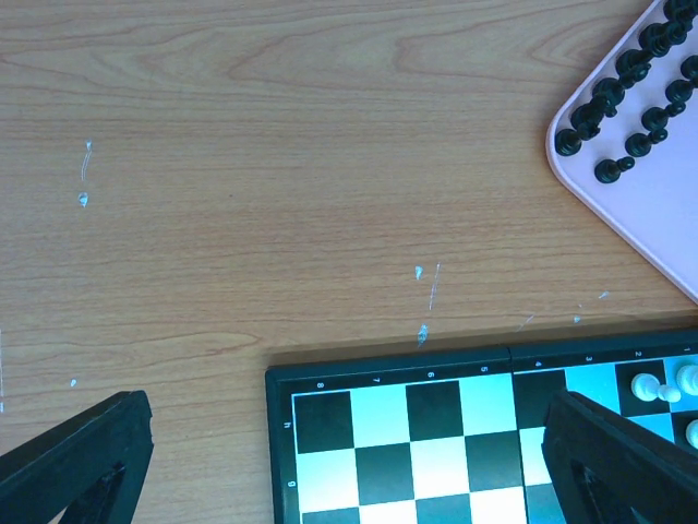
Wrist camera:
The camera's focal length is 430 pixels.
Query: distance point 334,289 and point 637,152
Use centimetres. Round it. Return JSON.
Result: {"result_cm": 21}
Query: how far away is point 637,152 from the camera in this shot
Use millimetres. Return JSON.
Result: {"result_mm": 273}
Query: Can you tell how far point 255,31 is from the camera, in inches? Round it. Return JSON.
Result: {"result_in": 11}
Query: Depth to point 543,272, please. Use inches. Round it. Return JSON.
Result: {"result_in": 11}
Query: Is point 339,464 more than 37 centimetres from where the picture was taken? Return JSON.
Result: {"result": false}
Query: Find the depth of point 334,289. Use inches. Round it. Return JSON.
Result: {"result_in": 10}
